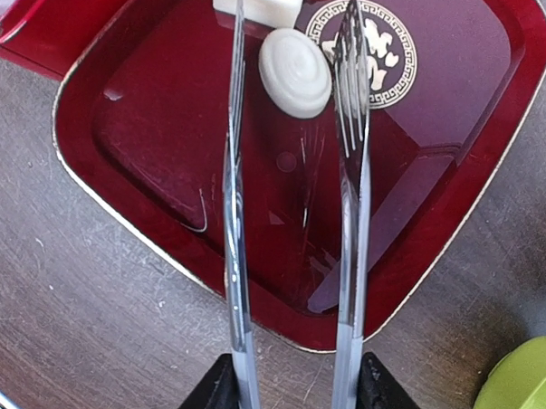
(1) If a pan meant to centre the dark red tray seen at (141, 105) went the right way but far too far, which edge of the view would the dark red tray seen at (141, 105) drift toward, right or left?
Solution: Right.
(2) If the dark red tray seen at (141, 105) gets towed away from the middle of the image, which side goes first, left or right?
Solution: Left.
